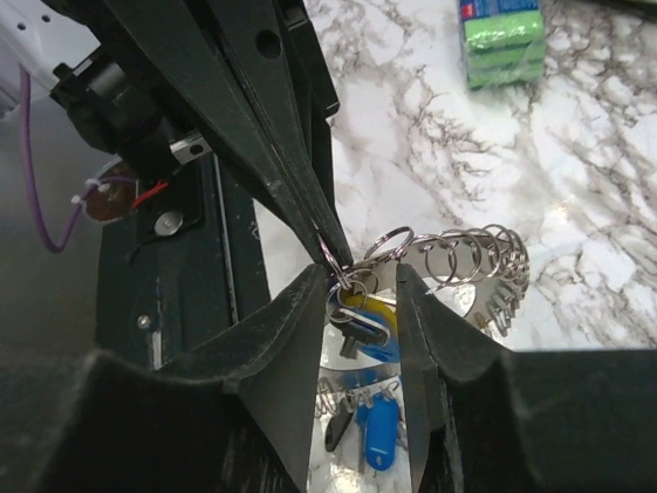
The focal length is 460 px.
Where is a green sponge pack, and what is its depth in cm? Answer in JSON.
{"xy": [500, 15], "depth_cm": 43.4}
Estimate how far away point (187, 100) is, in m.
0.150
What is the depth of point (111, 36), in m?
0.150
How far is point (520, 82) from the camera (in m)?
0.469
